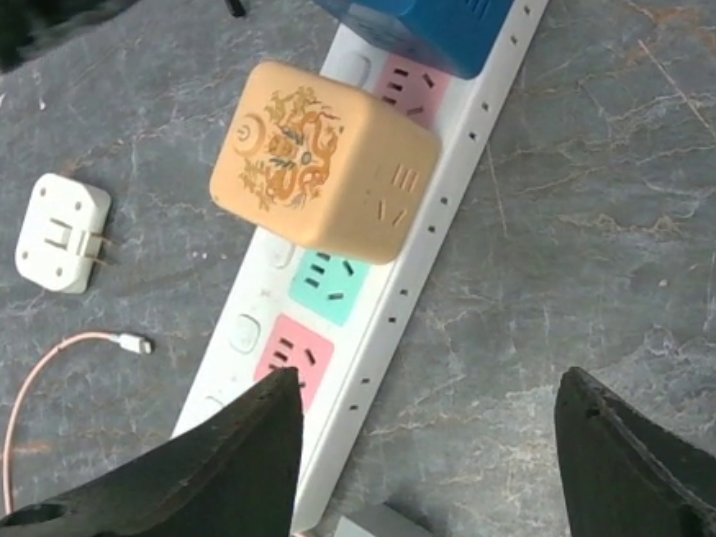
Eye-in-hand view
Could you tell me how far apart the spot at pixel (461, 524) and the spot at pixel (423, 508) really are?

0.7 in.

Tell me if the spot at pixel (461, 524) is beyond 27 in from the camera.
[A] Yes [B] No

B

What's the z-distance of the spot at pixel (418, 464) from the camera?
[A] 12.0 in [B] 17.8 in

A

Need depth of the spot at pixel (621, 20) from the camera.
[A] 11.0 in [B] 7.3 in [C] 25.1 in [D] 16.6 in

A

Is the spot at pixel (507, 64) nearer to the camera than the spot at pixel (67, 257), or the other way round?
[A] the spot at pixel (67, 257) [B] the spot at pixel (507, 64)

B

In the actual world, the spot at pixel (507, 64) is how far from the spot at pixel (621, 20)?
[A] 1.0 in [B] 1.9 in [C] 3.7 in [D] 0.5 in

B

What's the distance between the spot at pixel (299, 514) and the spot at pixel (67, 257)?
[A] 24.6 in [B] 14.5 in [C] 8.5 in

C

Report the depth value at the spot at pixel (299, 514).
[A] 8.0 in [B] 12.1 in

B

